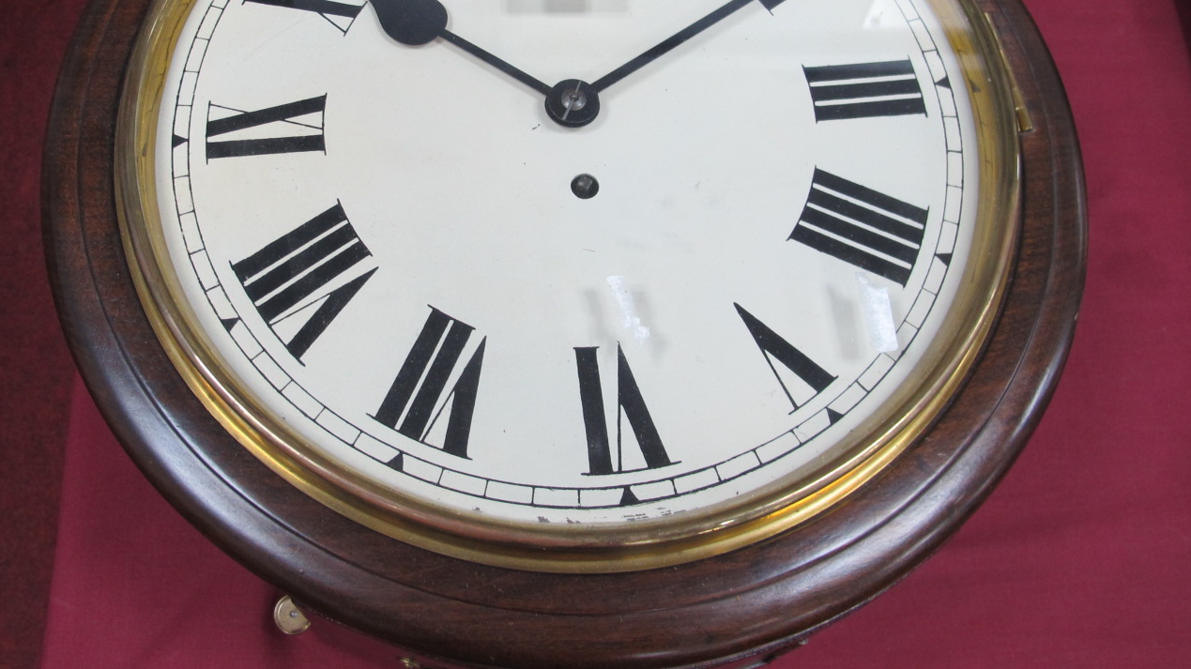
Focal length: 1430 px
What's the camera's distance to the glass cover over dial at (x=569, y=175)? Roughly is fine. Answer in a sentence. The camera's distance to the glass cover over dial at (x=569, y=175) comes out to 20 in.
